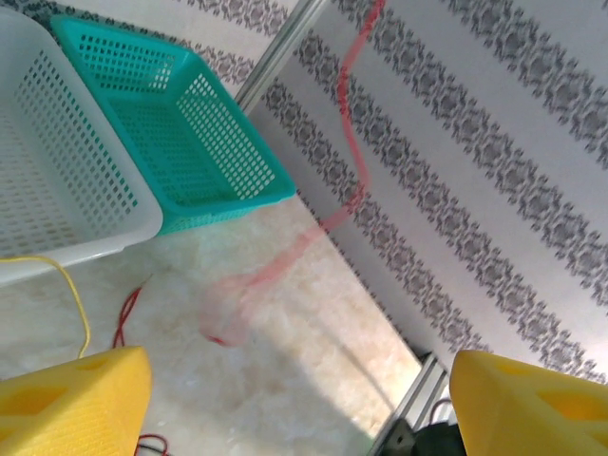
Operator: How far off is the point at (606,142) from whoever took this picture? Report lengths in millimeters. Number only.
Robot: 567
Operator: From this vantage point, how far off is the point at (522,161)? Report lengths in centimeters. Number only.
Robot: 63.4
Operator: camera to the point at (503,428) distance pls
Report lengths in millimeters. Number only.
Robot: 72
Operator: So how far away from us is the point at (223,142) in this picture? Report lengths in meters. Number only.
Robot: 0.672
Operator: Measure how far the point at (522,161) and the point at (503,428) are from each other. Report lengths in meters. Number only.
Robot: 0.677
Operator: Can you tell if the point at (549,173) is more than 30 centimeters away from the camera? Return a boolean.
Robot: true
